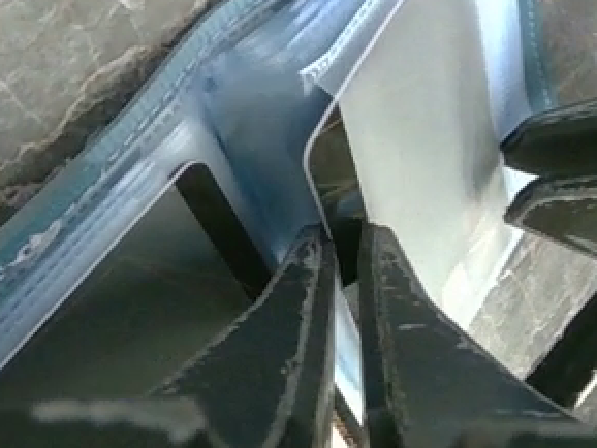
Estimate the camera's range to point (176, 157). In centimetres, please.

13.1 cm.

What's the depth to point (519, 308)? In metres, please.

0.233 m.

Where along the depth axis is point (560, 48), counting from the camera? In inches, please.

8.2 in.

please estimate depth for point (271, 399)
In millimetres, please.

82 mm.

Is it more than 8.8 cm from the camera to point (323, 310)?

Yes.

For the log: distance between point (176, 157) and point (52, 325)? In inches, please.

1.1 in.

